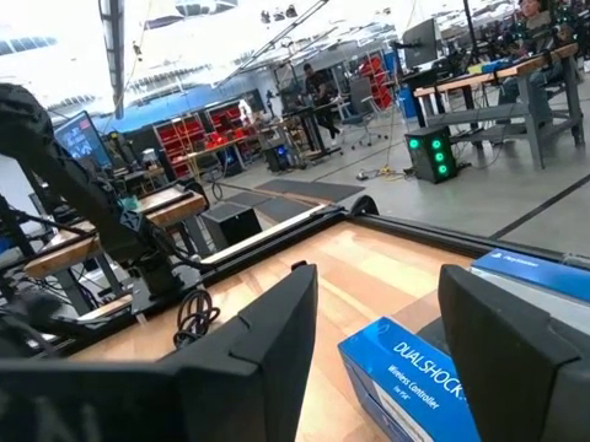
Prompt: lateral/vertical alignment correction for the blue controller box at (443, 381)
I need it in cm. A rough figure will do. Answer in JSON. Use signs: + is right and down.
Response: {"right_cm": 5, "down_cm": 13}

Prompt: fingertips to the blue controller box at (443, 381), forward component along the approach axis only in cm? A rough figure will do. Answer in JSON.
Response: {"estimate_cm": 10}

